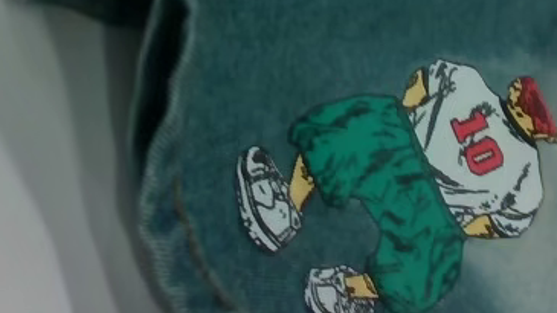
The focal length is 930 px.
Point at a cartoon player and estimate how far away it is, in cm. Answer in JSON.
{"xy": [421, 176], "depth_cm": 26.5}
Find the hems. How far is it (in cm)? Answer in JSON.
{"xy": [164, 40], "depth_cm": 19.7}
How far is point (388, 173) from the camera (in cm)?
25.4
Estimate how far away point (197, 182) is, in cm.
20.4
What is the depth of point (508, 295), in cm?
27.1
